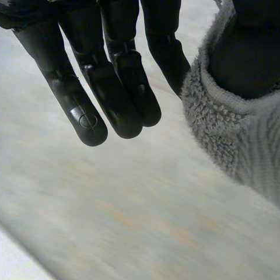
<question>i need the depth for the surface at [155, 67]
(1) 21.5 cm
(2) 36.9 cm
(3) 63.4 cm</question>
<answer>3</answer>
<question>In this picture, how far from the camera is the surface at [234, 219]?
(1) 15.4 cm
(2) 22.5 cm
(3) 47.9 cm
(4) 32.8 cm</question>
<answer>3</answer>
<question>What's the distance from my viewpoint to the surface at [5, 256]?
(1) 67.5 cm
(2) 38.8 cm</question>
<answer>1</answer>
<question>The surface at [188, 137] from the surface at [167, 214], distance?
(1) 19.0 cm
(2) 12.1 cm
(3) 46.9 cm
(4) 29.9 cm</question>
<answer>1</answer>
<question>If I'm looking through this camera, how far away is the surface at [188, 137]?
(1) 55.5 cm
(2) 38.2 cm
(3) 80.5 cm</question>
<answer>1</answer>
